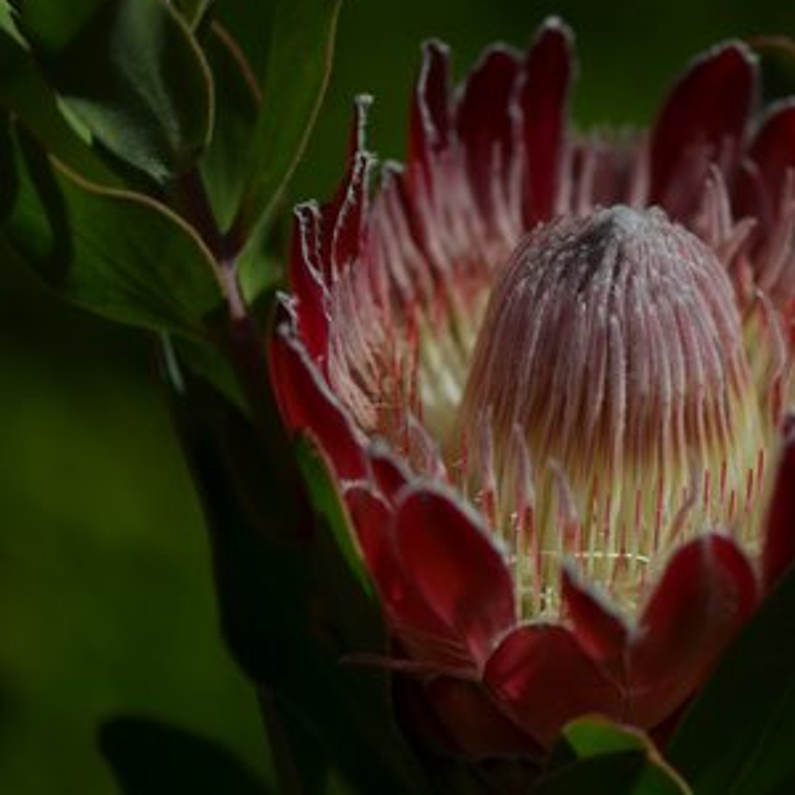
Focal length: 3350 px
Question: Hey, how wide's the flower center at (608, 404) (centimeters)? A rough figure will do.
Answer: 5 centimeters

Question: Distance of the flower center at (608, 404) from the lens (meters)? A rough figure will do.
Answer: 0.51 meters

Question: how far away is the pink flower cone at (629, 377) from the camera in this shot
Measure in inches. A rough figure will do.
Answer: 20 inches

